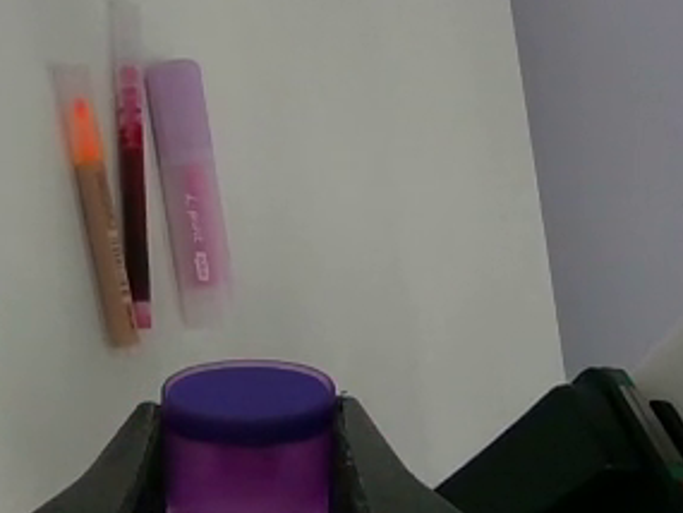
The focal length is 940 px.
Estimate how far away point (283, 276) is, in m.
0.47
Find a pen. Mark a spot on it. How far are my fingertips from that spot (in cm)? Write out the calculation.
Where the fingertips would meet: at (245, 421), depth ≈ 14.9 cm
Pen: at (75, 85), depth ≈ 38.1 cm
Forward = object depth - fingertip depth = 38.1 - 14.9 = 23.2 cm
Right of the fingertips ≈ -7.1 cm
Down from the fingertips ≈ -10.7 cm
Distance = √(forward² + right² + down²) = √(23.2² + (-7.1)² + (-10.7)²) = 26.5 cm
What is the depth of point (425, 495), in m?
0.10
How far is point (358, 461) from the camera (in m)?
0.12
